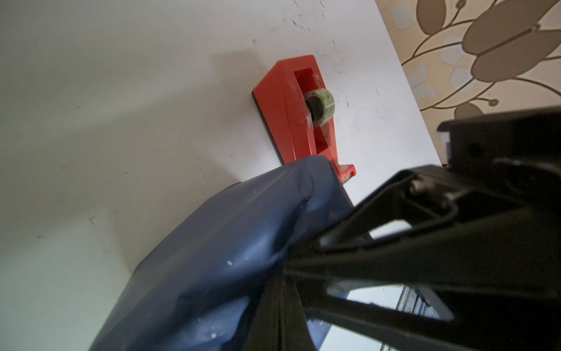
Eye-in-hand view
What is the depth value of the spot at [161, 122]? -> 19.2 cm
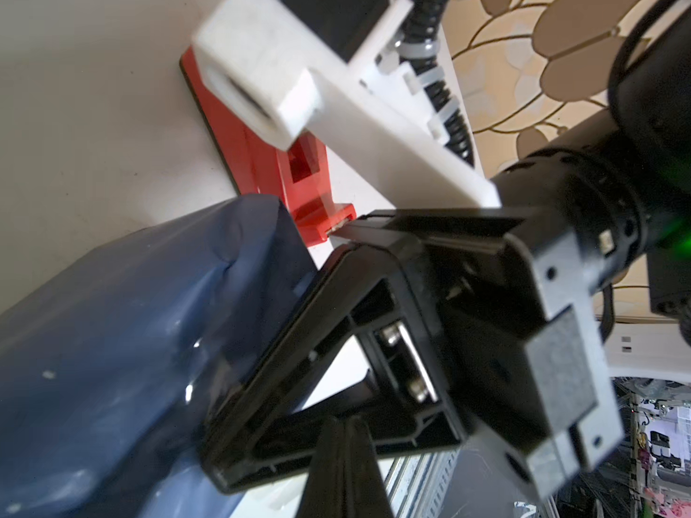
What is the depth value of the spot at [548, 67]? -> 53.2 cm
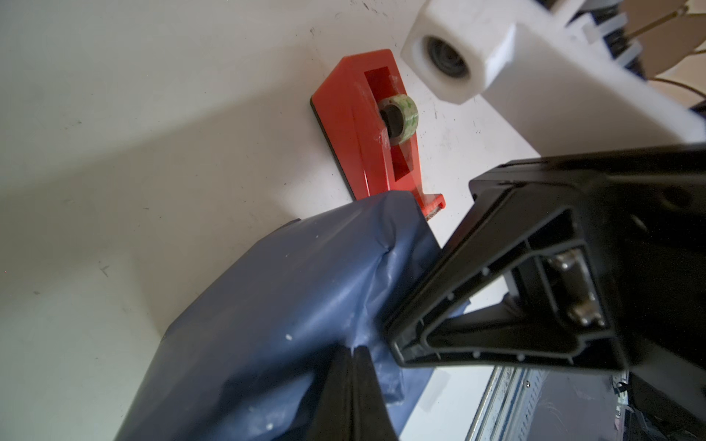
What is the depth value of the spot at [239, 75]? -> 20.8 cm
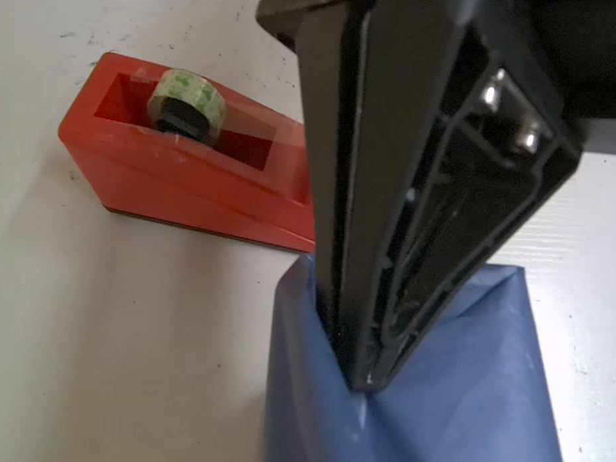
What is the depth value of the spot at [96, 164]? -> 25.1 cm
